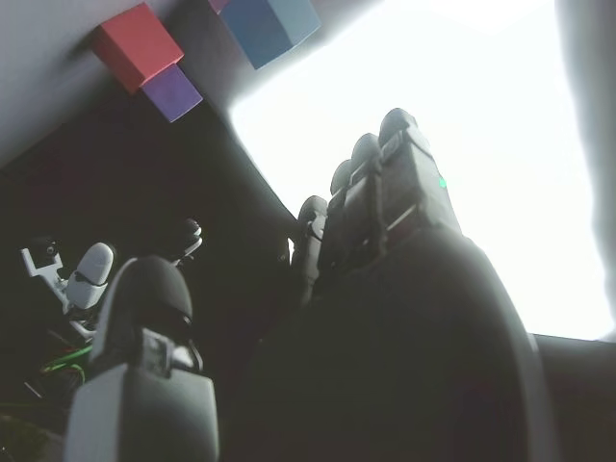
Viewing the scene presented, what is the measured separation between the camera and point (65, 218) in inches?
28.74

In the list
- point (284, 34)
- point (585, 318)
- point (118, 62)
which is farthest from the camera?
point (585, 318)

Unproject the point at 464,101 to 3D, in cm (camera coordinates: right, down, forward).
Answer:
(18.8, -20.2, 44.2)

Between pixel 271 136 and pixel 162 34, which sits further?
pixel 271 136

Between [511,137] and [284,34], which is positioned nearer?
[284,34]

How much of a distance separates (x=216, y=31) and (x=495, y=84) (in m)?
0.442

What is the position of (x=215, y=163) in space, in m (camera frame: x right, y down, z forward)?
(-0.279, -0.202, 0.773)

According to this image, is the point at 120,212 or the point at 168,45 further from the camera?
the point at 120,212

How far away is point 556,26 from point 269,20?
30.7 centimetres

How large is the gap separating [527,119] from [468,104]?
0.261 ft

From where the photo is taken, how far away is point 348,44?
1.467ft

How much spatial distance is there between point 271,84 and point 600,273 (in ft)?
2.098

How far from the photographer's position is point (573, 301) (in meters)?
0.588

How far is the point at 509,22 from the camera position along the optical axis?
353 millimetres

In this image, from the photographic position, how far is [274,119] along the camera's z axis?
604 mm

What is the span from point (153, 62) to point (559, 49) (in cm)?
46.1

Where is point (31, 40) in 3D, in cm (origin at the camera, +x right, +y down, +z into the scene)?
(-25.0, -17.2, 25.5)

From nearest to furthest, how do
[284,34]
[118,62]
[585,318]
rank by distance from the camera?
[284,34] → [118,62] → [585,318]

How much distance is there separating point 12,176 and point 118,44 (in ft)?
1.948

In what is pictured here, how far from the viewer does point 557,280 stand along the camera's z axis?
577 millimetres

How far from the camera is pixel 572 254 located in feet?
1.717

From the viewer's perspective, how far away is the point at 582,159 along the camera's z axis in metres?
0.413

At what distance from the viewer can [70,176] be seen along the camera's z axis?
72.1 cm
